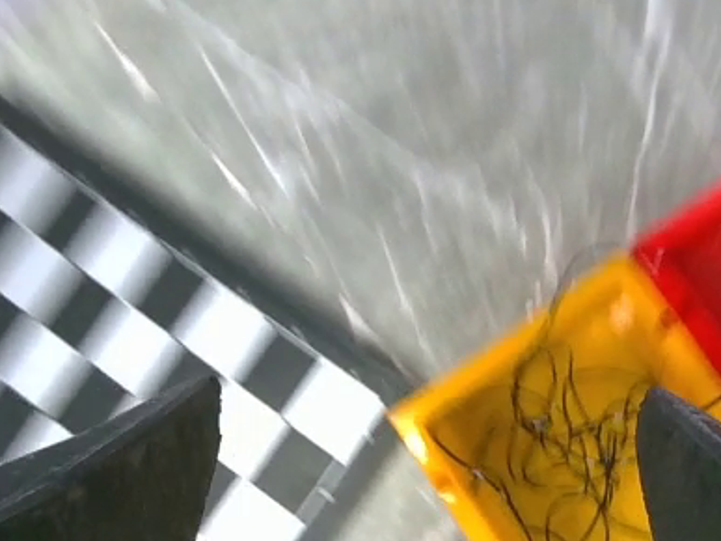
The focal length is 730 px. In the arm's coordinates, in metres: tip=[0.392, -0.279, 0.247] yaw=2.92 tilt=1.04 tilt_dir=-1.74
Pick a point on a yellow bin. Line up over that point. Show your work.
Yellow bin: at (481, 430)
Going straight down, the gripper lands at: (484, 417)
Gap right in the image ~ -0.002 m
Gap up in the image ~ -0.006 m
Image right, in the arm's axes = (cos(yaw), sin(yaw)) = (cos(2.92), sin(2.92)) = (-0.976, 0.220)
Image up, in the arm's axes = (-sin(yaw), cos(yaw)) = (-0.220, -0.976)
Move = gap right * image right + gap up * image up = -0.002 * (-0.976, 0.220) + (-0.006) * (-0.220, -0.976) = (0.003, 0.005) m
New position = tip + move = (0.392, -0.279) + (0.003, 0.005) = (0.395, -0.274) m
Length of the move = sqrt(0.003**2 + 0.005**2) = 0.006 m
Already lined up (within 0.02 m)? 0.006 < 0.02, so yes
